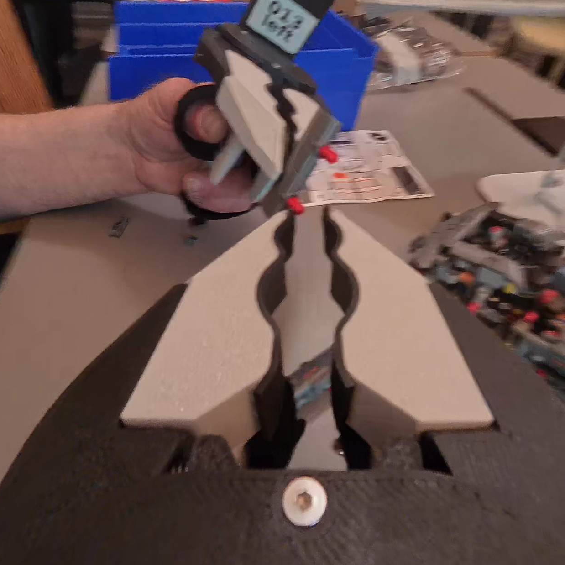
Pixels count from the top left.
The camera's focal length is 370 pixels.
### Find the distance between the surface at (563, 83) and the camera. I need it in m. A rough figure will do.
1.91 m

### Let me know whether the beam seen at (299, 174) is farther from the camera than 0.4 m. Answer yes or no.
No

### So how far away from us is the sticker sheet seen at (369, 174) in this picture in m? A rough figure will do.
0.40 m

